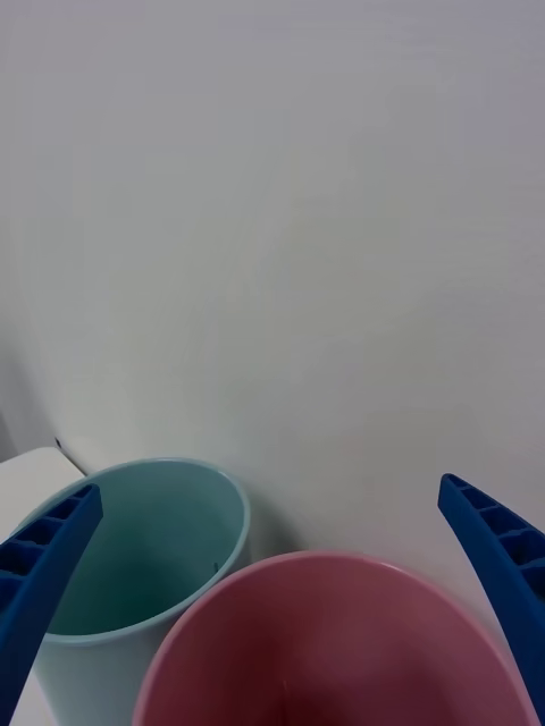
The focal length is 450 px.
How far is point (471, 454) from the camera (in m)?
0.213
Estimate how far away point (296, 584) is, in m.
0.262
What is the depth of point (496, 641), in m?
0.202
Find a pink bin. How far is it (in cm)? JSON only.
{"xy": [301, 639], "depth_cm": 27.1}
